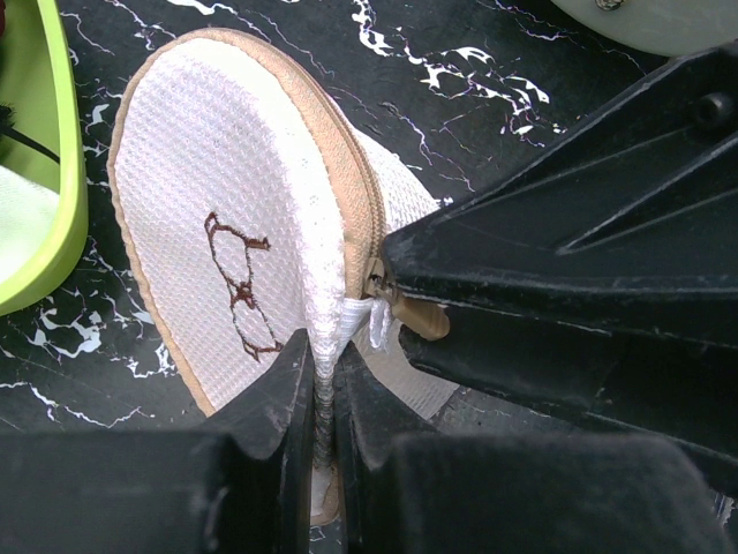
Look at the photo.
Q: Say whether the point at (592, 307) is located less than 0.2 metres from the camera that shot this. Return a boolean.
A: True
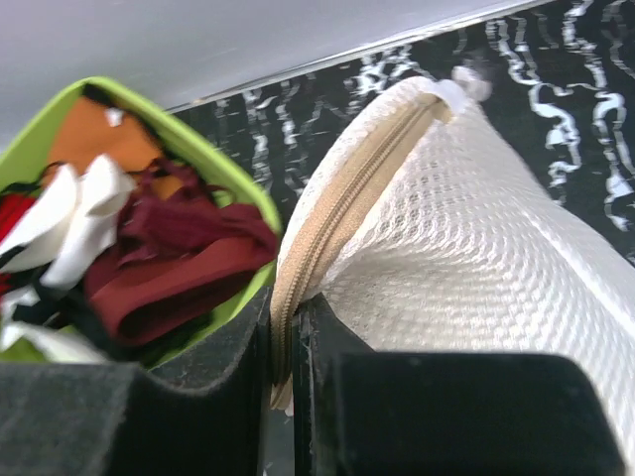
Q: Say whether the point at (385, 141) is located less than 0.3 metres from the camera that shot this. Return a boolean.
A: True
